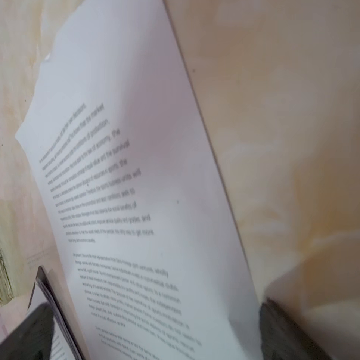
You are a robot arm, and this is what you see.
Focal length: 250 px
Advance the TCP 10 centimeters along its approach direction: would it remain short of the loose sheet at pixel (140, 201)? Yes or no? No.
